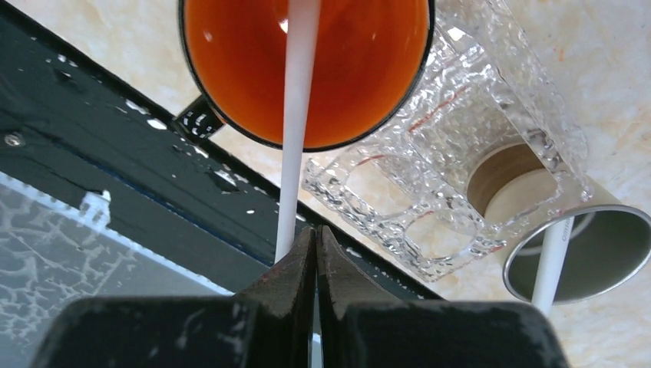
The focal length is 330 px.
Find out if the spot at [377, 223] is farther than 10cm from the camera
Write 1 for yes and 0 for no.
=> 1
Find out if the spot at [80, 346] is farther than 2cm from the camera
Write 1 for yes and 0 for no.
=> 1
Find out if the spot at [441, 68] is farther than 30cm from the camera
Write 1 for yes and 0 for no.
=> 0
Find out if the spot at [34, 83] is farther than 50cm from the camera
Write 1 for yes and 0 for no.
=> 0
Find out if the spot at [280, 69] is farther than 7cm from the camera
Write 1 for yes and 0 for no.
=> 1
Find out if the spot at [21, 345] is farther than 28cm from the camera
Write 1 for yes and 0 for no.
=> 1
